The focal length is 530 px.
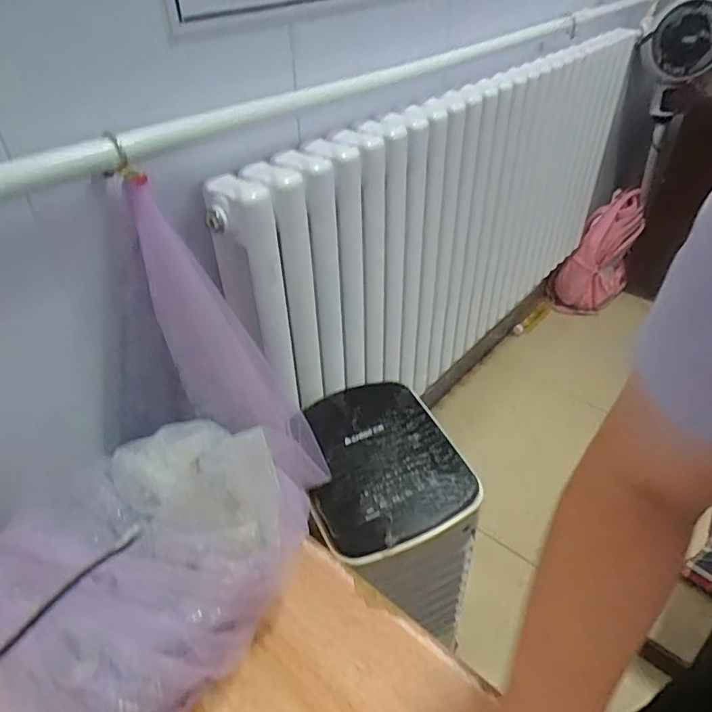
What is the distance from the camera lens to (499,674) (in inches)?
42.35

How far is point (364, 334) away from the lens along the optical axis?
1.086 meters

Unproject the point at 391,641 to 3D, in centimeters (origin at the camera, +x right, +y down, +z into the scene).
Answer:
(3.0, 24.2, 45.4)

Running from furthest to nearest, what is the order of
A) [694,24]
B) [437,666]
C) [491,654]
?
[694,24] → [491,654] → [437,666]

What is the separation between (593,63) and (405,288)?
0.867 m

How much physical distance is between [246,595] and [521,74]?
1173 mm

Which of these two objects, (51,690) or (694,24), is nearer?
(51,690)

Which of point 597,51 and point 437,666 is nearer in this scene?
point 437,666

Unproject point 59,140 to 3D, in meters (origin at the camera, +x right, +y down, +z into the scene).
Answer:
(-0.446, -0.324, 0.803)

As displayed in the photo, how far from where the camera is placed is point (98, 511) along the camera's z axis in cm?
53.2

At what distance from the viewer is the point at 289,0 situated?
0.773m

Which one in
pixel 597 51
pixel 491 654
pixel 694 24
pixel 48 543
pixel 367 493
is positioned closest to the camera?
pixel 48 543

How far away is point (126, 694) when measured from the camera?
1.202ft

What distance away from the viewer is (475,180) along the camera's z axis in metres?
1.152

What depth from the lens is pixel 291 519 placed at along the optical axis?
55.4 cm

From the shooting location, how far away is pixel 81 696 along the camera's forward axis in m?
0.375

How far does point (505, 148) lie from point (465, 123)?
0.812 ft

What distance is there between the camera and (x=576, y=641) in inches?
13.47

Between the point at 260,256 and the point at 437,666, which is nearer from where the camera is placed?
the point at 437,666

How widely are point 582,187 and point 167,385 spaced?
149.1 cm

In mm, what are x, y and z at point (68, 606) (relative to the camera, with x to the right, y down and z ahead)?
(-234, 203, 434)

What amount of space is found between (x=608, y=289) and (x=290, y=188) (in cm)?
178.1

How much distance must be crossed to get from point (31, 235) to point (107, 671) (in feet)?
1.408
